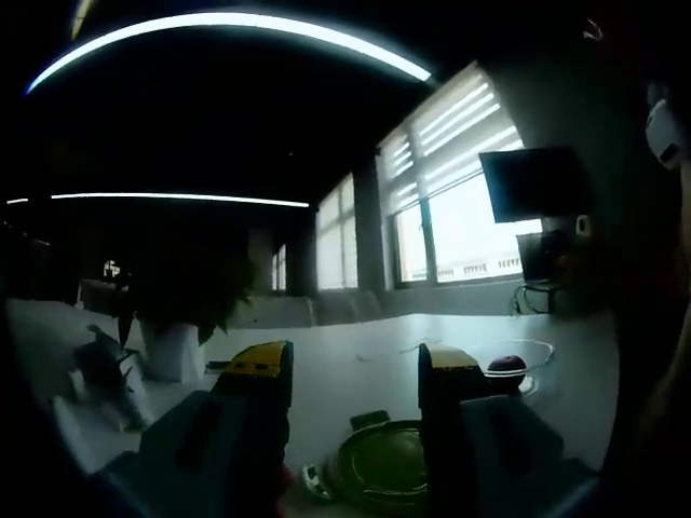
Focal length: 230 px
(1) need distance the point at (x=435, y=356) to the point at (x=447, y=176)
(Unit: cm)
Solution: 201 centimetres.
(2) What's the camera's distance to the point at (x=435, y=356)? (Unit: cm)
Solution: 9 centimetres.
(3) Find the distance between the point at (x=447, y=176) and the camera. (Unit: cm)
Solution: 181 centimetres.
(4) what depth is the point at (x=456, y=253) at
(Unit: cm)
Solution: 176 centimetres.
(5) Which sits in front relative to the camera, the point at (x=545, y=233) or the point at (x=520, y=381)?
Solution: The point at (x=520, y=381).
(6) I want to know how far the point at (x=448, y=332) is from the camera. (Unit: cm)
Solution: 75 centimetres.
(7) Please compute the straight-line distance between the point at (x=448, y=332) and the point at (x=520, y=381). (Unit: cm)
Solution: 55 centimetres.
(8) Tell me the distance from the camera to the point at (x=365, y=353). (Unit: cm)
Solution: 61 centimetres.
